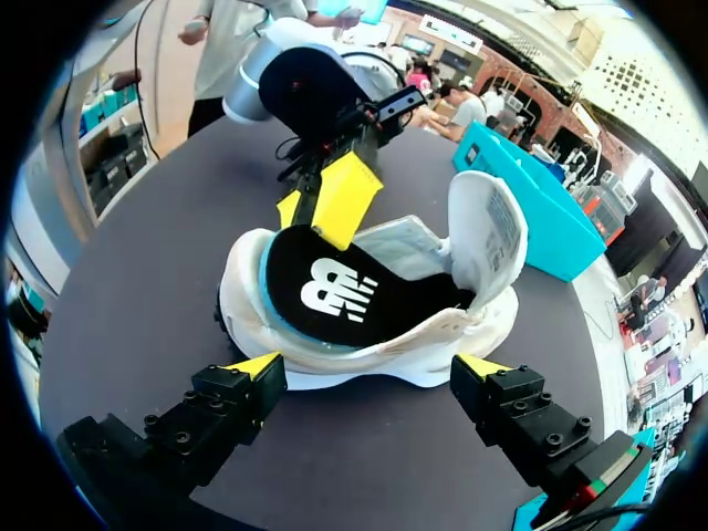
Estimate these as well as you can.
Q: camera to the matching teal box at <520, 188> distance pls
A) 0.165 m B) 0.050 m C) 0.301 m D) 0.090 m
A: C
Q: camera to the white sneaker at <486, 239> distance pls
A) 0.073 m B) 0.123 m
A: B
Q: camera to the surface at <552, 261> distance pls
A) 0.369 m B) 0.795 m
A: A
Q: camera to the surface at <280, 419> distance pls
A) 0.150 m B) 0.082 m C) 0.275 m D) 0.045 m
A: A
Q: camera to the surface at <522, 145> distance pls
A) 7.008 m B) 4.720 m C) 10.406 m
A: B
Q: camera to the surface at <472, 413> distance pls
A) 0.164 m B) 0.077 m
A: B
